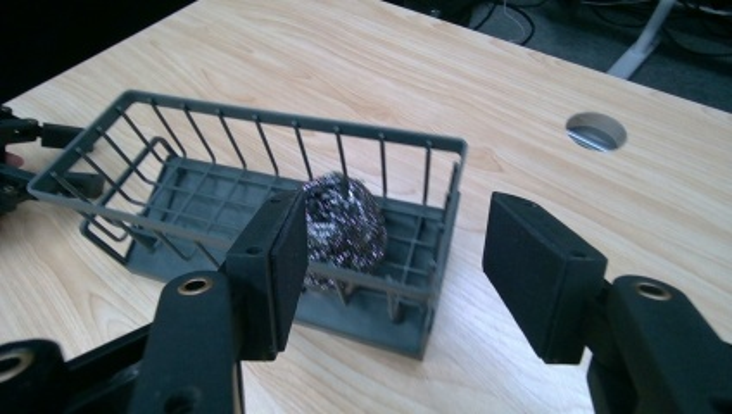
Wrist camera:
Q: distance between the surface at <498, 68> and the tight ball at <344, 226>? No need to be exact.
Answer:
Close to 30 centimetres.
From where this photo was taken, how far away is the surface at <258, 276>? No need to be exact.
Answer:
Its depth is about 7 centimetres.
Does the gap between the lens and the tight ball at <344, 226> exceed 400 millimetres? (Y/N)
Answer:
N
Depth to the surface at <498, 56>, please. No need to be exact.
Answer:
The camera is 41 centimetres from the surface at <498, 56>.
